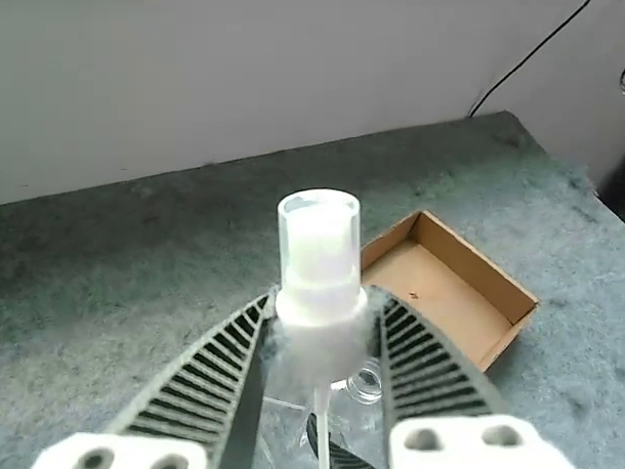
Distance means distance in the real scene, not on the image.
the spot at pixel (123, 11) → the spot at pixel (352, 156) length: 32.8 cm.
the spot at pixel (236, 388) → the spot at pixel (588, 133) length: 112.4 cm.
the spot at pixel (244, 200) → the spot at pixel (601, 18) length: 61.8 cm.
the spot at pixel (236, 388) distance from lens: 9.5 cm.
